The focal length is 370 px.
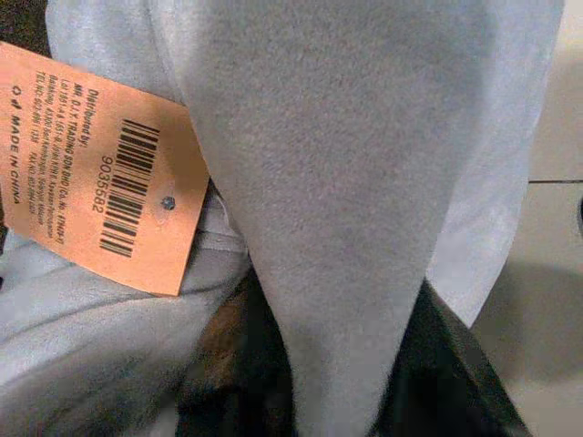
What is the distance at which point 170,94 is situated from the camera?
81 mm

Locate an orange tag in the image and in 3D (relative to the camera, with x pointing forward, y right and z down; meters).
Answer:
[109,178], at (0.084, -0.041, -0.009)

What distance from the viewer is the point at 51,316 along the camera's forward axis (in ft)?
0.276

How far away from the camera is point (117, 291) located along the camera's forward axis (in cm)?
8.9

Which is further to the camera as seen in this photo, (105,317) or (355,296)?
(105,317)

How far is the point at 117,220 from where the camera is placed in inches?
3.36

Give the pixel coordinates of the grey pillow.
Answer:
(345, 182)

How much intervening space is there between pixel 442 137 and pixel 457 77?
0.40 inches

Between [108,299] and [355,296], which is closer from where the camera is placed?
[355,296]

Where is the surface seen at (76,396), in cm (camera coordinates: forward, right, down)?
(7.3, -4.3, 3.5)

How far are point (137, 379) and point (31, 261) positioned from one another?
0.042 m

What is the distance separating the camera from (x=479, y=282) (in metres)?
0.136

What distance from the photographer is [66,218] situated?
87 millimetres

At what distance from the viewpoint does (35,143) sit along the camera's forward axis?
84 millimetres

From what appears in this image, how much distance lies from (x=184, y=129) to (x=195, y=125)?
0.055 feet

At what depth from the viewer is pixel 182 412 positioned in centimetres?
5.7

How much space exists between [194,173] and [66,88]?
34 mm

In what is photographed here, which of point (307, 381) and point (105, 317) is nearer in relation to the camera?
point (307, 381)

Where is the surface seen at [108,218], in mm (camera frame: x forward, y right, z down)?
(85, -42, 0)
